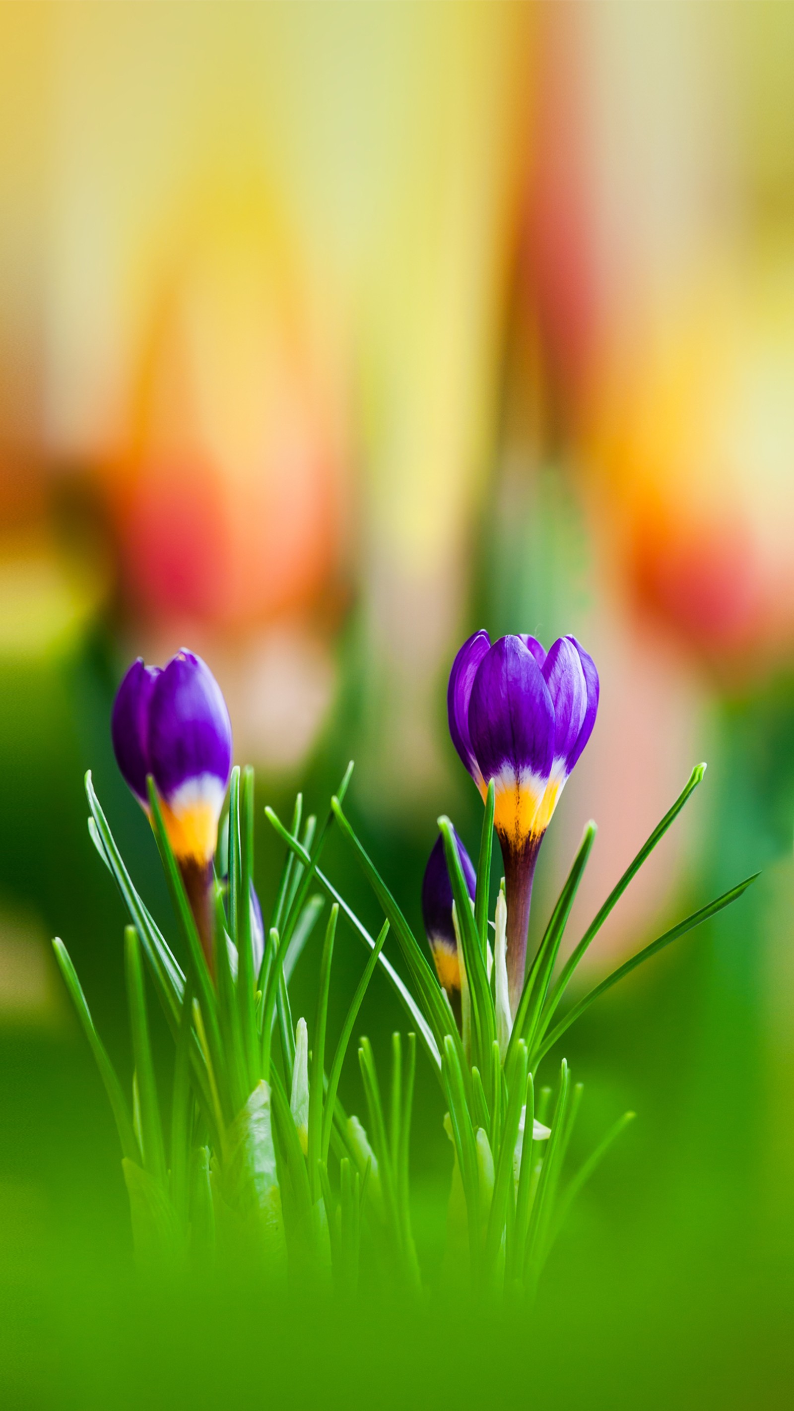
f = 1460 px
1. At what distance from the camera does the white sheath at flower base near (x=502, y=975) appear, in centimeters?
24.0 cm.
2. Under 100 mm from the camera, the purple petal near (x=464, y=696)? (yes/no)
No.
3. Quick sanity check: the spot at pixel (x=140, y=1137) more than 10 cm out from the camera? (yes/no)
Yes.
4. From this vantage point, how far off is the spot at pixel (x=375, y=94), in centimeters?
28.4 cm.
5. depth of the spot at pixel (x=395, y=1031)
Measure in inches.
11.4 in.
